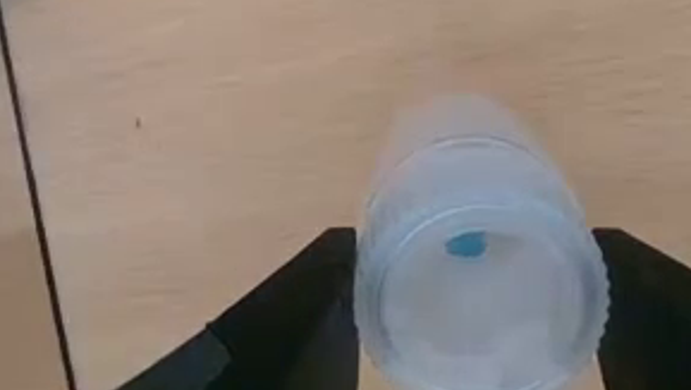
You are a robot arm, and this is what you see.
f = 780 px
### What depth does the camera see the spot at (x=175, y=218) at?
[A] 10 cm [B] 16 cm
[B] 16 cm

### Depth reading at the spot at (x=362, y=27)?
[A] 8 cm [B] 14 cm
[B] 14 cm

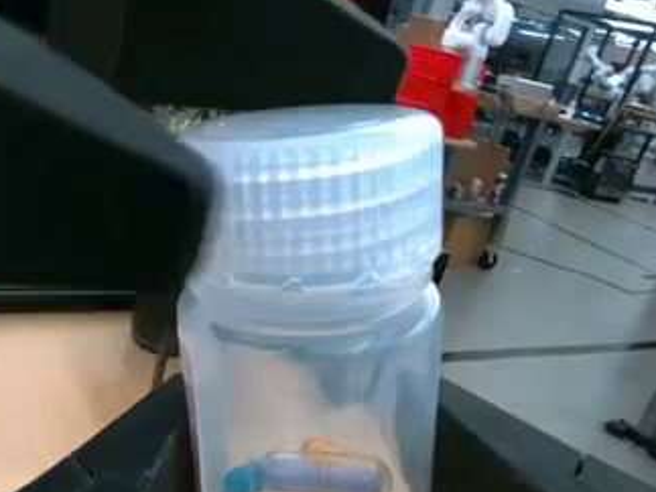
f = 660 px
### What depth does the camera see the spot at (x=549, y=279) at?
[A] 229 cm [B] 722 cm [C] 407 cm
[C] 407 cm

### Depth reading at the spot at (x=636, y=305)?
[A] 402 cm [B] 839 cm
[A] 402 cm

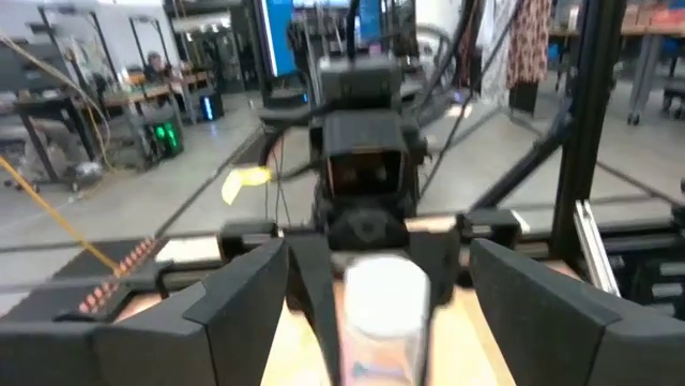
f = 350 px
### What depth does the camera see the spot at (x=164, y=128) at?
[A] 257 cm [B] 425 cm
[B] 425 cm

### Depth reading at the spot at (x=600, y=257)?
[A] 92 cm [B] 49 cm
[B] 49 cm

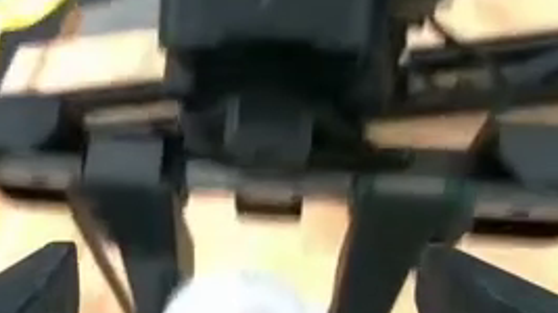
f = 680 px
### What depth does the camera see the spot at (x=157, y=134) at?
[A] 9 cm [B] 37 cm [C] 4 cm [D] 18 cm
[D] 18 cm

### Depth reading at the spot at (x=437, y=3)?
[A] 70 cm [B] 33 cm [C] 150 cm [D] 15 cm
[D] 15 cm

